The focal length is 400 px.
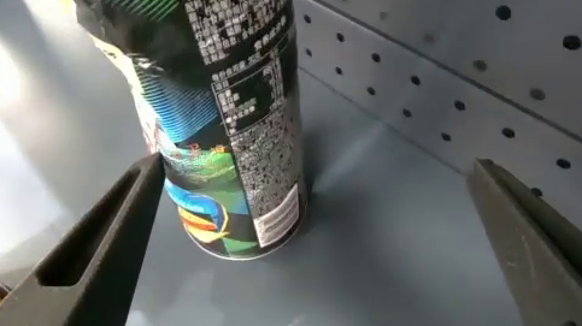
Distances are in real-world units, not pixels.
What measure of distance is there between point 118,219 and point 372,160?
184 mm

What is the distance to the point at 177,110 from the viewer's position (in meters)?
0.126

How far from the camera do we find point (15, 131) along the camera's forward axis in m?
0.277

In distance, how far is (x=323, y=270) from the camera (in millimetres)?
212

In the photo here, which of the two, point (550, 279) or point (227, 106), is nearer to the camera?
point (550, 279)

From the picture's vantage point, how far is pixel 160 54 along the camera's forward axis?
0.363 ft

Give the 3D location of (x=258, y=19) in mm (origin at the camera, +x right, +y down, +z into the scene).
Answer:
(-9, -41, 115)

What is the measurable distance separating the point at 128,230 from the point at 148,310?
13.1 cm

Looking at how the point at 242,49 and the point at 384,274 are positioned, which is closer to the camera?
the point at 242,49

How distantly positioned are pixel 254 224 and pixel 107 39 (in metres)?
0.098

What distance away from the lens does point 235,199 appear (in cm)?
16.1

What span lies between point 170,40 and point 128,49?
12 millimetres

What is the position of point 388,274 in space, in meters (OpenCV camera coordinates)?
(0.052, 0.060, 0.208)

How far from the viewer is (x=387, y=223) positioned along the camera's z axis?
22.5 cm

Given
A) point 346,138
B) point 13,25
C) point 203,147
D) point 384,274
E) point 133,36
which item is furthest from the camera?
point 13,25

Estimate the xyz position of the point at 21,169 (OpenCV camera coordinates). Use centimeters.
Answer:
(-17.7, 0.4, 25.8)

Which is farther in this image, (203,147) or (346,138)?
(346,138)

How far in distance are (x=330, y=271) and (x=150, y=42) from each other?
15.0 cm

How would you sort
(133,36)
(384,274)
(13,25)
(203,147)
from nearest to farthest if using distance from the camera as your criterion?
1. (133,36)
2. (203,147)
3. (384,274)
4. (13,25)

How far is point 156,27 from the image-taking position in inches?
4.11

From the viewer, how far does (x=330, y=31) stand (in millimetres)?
234

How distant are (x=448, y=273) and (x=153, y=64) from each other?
0.584 ft

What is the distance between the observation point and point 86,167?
255 millimetres
